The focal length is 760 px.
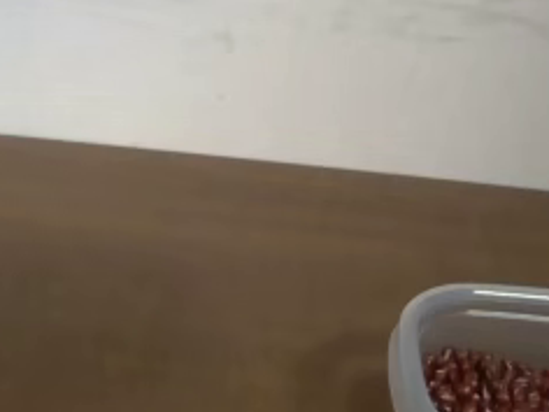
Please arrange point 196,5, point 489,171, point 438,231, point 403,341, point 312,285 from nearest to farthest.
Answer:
point 403,341
point 312,285
point 438,231
point 196,5
point 489,171

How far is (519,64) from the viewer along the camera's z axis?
22.94 inches

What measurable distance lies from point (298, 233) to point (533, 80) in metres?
0.223

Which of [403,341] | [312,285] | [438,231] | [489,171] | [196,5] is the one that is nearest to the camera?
[403,341]

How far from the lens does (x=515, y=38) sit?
1.888 feet

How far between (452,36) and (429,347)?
0.325 metres

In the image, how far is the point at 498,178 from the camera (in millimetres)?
625

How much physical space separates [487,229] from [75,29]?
1.152ft

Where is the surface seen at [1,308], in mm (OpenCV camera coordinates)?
(-154, 58, 416)

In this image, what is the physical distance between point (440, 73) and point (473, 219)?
116 millimetres

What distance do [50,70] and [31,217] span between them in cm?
15.5

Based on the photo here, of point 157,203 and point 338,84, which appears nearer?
point 157,203

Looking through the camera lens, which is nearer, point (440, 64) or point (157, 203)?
point (157, 203)

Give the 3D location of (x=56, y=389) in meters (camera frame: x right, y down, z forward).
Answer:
(-0.106, 0.090, 0.361)

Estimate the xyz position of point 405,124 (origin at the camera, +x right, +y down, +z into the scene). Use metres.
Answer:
(0.104, -0.064, 0.611)

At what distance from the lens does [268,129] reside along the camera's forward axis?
622 mm

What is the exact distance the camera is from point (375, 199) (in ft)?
1.917

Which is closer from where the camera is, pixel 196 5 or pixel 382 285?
pixel 382 285

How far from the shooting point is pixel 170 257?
483 millimetres

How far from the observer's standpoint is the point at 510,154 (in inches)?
24.21

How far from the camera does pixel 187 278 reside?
1.513 ft

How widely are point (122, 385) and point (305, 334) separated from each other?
0.109 meters

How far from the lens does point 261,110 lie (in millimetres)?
615
